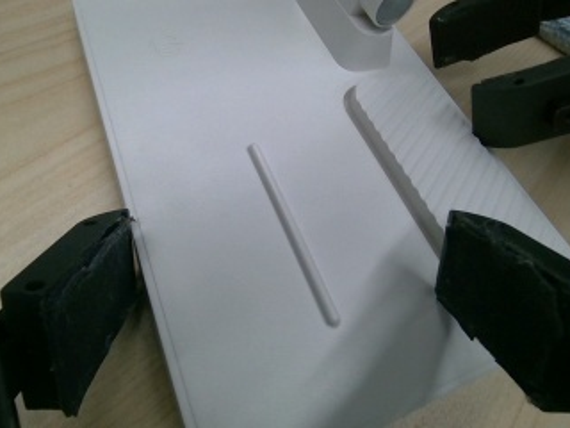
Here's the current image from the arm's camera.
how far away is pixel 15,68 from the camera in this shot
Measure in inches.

4.9 inches

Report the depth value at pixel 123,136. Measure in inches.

4.0 inches

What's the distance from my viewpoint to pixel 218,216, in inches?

3.8 inches

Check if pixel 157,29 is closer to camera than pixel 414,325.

nope

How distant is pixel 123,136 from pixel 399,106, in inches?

3.6 inches

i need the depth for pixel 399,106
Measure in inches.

5.4 inches

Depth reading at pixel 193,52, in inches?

4.9 inches

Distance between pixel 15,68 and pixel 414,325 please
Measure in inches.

5.8 inches

